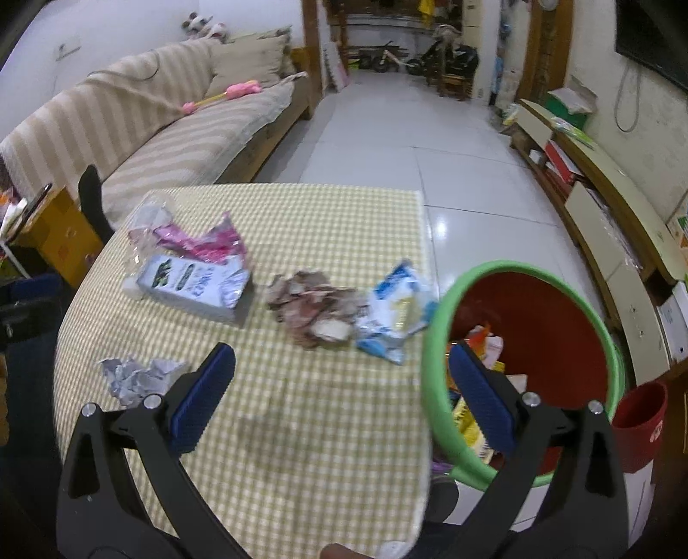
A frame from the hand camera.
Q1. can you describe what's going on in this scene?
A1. two dark grippers with blue pads reach over a table with a checkered cloth, where some crumpled wrappers and other litter are scattered. an open container with some trash in it stands beside the table. behind that is a living space with a striped couch, a tiled floor and a long low cabinet along the right wall.

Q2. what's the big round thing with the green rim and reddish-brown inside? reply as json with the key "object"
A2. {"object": "trash bin"}

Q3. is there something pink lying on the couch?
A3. yes, there's a long pink thing lying on the couch seat.

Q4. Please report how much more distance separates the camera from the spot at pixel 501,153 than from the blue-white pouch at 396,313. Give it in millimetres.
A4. About 1218 millimetres.

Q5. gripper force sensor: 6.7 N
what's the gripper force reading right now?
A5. 6.7 N

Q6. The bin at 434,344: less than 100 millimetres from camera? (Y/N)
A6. N

